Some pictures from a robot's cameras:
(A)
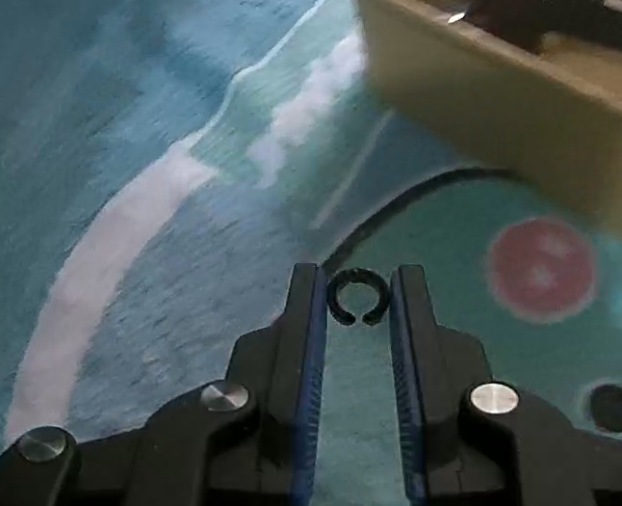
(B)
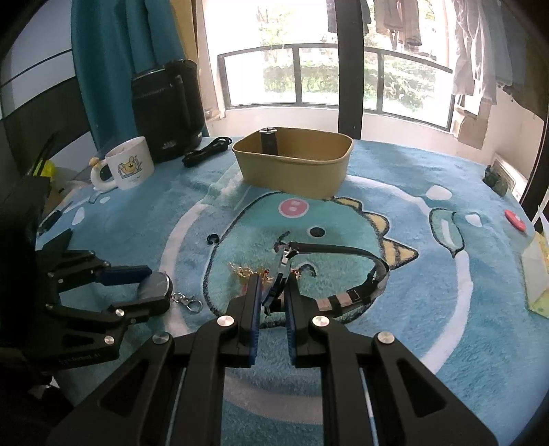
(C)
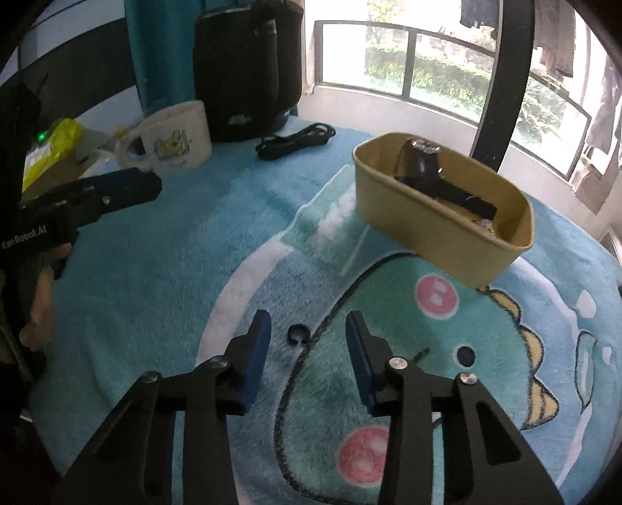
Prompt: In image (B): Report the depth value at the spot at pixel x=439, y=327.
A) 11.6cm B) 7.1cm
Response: A

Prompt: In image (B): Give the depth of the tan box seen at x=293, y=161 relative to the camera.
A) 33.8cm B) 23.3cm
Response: B

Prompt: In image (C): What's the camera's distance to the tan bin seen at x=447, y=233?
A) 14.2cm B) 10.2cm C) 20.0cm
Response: A

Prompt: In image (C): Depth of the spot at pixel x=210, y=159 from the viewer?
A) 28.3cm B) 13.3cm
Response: A

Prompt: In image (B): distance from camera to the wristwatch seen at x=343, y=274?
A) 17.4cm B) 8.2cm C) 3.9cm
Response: A

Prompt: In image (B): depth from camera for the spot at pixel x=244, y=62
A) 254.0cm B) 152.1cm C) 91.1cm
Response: B

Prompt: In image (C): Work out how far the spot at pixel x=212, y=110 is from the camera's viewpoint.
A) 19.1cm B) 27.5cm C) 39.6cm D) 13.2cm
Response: B

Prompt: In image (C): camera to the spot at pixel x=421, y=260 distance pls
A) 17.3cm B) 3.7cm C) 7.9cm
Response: A

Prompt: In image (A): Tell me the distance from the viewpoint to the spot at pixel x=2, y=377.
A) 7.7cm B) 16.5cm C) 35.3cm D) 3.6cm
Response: B

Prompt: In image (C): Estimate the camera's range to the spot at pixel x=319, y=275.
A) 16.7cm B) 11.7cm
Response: A

